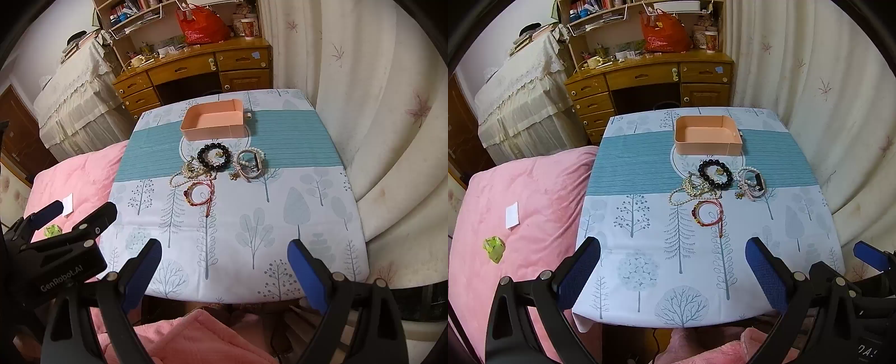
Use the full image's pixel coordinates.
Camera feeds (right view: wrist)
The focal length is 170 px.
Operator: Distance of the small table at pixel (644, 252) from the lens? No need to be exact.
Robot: I'd estimate 33 cm.
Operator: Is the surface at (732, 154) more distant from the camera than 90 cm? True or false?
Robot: False
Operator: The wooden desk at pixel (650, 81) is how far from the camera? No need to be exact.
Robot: Its depth is about 97 cm.
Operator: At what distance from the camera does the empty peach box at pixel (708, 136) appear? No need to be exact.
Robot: Its depth is about 50 cm.
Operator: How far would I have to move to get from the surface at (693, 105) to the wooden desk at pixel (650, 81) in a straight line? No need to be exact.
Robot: Around 36 cm.
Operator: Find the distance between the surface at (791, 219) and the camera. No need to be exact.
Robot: 33 cm, roughly.
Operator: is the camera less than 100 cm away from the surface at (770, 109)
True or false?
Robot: True
